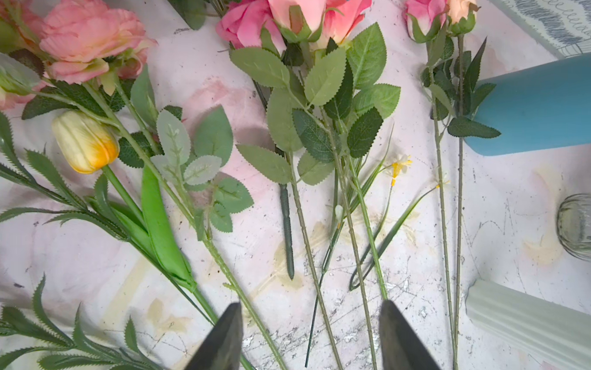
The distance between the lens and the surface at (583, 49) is 48.5 centimeters.
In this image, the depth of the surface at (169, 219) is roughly 26.3 centimeters.
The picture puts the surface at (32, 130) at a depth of 22.6 centimeters.
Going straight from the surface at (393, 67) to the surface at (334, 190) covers 16.3 centimeters.
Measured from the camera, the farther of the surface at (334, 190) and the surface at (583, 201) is the surface at (583, 201).
